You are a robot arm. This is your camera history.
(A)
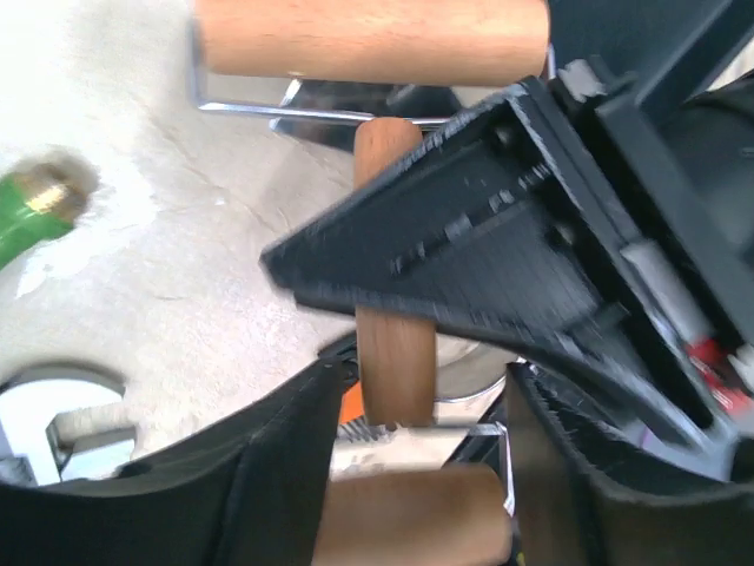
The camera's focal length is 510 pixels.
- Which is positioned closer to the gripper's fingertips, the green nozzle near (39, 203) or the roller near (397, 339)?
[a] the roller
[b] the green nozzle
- [a] the roller
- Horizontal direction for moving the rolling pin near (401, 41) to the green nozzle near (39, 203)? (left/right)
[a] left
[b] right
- [a] left
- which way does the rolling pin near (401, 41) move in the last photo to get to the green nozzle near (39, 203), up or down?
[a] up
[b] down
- [b] down
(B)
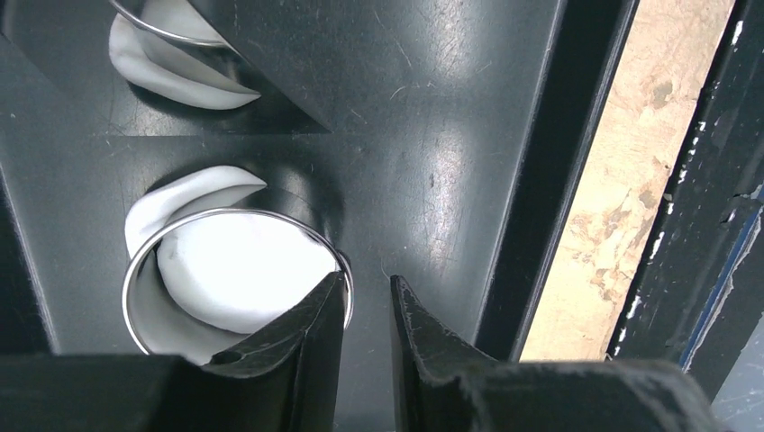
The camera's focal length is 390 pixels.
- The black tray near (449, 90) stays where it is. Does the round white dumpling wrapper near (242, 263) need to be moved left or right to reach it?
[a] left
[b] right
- [b] right
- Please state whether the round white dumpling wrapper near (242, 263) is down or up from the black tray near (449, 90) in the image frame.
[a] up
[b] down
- [b] down
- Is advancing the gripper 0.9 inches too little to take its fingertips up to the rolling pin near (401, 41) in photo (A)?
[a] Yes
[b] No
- [a] Yes
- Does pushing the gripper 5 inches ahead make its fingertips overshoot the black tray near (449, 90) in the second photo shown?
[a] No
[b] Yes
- [b] Yes
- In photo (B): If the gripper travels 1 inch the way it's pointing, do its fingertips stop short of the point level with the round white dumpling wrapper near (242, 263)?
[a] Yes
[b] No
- [b] No
